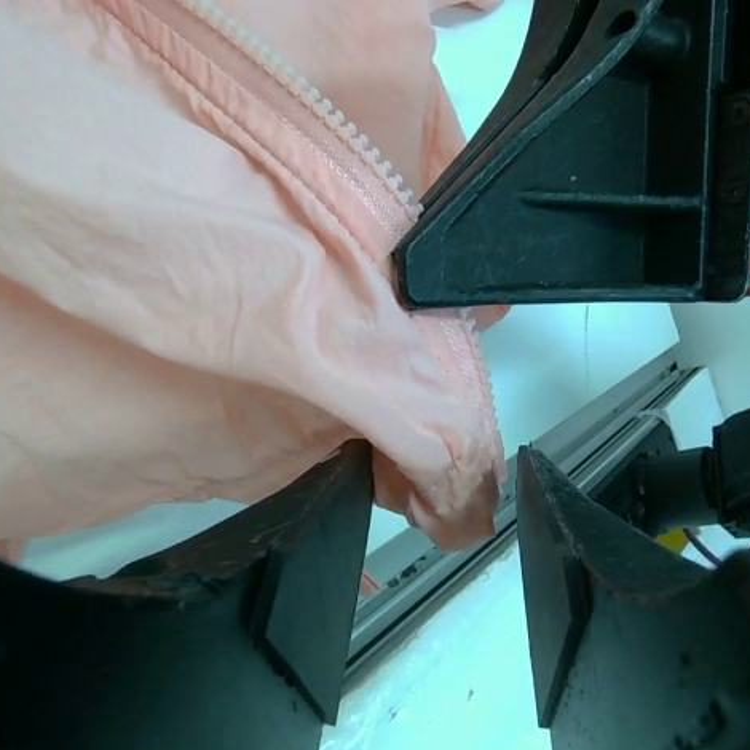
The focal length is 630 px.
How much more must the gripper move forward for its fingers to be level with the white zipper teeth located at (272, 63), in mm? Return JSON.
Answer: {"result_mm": 37}
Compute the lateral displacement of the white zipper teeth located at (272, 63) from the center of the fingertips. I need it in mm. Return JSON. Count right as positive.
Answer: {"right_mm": -30}
